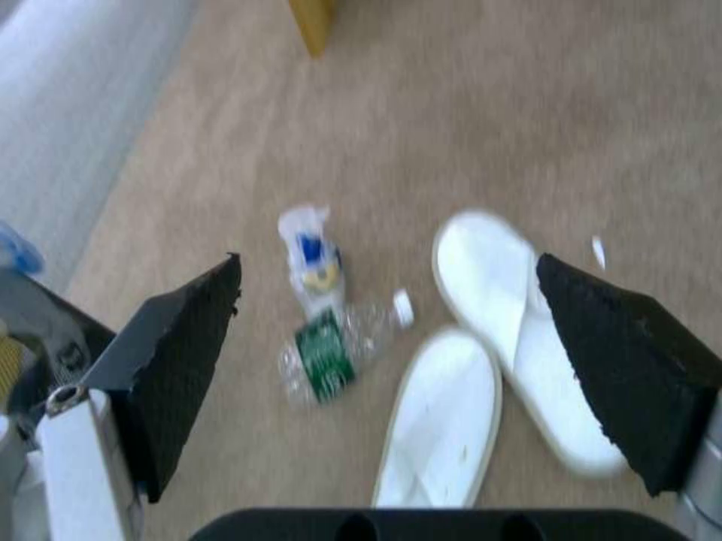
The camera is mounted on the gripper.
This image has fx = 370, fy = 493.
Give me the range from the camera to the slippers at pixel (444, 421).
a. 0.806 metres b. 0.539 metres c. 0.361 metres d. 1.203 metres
c
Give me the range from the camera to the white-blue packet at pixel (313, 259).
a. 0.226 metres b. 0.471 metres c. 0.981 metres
b
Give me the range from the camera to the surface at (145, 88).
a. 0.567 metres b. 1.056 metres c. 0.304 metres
b
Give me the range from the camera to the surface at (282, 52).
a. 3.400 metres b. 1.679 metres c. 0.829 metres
c
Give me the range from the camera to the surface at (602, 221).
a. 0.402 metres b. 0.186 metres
a
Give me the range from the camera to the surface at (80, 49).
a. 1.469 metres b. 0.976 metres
a
